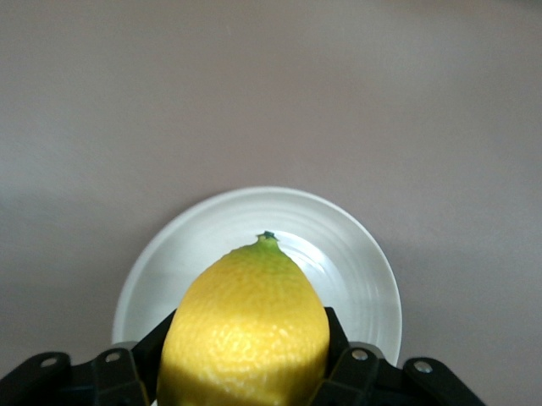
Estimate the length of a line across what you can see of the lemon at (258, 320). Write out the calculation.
True size ~ 5.6 cm
Edge pixels: (172, 320), (327, 320)
Size in the image = 327 - 172 = 155 px
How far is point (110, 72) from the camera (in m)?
0.229
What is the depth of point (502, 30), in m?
0.300
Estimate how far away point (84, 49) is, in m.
0.226
